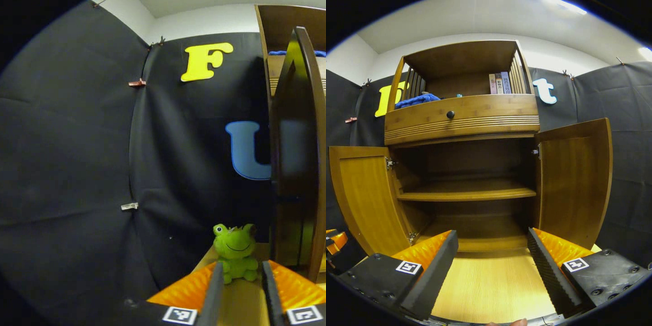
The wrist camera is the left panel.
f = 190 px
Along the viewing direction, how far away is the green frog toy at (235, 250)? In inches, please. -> 18.0 inches
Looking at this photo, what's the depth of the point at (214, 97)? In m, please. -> 0.829 meters
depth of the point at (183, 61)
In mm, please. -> 917 millimeters
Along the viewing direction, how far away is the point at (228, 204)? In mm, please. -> 803 millimeters
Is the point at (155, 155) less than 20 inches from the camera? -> no
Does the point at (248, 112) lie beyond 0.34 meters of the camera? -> yes
